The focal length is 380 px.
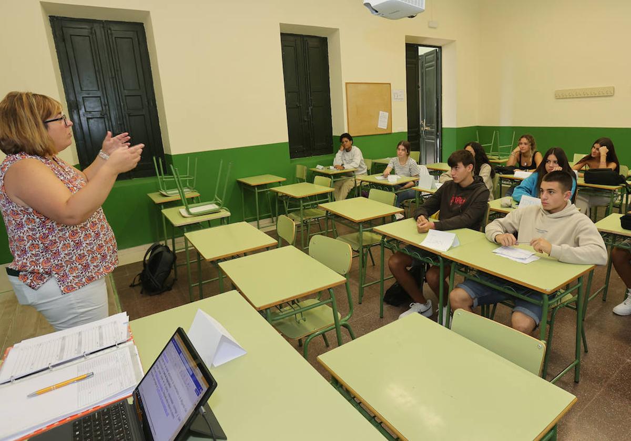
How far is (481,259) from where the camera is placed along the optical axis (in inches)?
84.4

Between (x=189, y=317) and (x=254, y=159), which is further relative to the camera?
(x=254, y=159)

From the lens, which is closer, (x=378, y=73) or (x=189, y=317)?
(x=189, y=317)

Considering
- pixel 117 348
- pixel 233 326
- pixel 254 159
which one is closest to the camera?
pixel 117 348

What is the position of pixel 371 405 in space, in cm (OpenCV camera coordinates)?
(17, 55, 113)

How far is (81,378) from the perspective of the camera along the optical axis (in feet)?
3.69

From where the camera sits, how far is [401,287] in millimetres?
3057

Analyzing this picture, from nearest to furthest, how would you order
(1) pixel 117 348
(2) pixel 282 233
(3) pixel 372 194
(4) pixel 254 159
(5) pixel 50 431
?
1. (5) pixel 50 431
2. (1) pixel 117 348
3. (2) pixel 282 233
4. (3) pixel 372 194
5. (4) pixel 254 159

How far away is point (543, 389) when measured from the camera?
1153 mm

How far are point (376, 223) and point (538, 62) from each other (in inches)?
171

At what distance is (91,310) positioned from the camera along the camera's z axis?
151 cm

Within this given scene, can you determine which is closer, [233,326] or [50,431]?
[50,431]

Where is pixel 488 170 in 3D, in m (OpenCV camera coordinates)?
(1.91, -0.55, 4.20)

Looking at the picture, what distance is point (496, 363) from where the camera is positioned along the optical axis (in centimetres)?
127

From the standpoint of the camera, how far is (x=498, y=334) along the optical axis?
4.59 ft

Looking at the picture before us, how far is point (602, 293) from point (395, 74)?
456 centimetres

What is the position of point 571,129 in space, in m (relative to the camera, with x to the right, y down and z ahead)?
(4.09, -1.45, 6.07)

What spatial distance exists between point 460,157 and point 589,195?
2.33m

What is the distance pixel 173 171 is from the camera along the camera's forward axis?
10.8ft

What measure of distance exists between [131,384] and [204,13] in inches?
183

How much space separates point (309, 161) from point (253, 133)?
105 centimetres

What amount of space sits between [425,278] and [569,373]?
1041 millimetres

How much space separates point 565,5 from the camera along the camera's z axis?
589cm
